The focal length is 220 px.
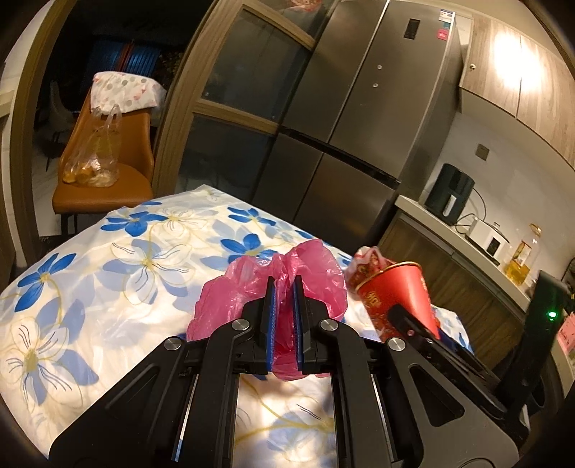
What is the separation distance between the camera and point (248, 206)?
489 millimetres

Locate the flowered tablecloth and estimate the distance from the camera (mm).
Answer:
(108, 274), 169 mm

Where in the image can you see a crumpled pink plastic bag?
(316,274)

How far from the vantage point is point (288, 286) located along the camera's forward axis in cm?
11.5

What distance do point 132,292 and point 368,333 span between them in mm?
293

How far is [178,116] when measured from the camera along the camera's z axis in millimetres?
786

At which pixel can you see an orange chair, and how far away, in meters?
(135, 142), 0.799 meters

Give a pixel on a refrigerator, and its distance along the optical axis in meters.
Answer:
[359,119], 0.804 meters

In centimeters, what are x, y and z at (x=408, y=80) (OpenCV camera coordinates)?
(49.4, -59.9, 62.6)

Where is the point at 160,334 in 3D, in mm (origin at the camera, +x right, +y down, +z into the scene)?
(-107, 91, 151)

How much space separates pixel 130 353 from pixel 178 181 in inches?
39.80

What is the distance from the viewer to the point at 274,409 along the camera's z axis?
0.136m

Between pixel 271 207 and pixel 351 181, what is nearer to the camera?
pixel 351 181

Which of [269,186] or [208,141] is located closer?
[208,141]

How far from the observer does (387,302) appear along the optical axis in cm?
17.7

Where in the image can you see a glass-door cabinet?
(230,108)

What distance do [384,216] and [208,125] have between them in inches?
35.45

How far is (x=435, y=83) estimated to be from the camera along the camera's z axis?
553 mm

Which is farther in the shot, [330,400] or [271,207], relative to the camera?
[271,207]

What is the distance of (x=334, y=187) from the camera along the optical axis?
92.2cm

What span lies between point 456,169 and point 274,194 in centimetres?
102.9

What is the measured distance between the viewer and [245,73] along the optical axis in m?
0.880
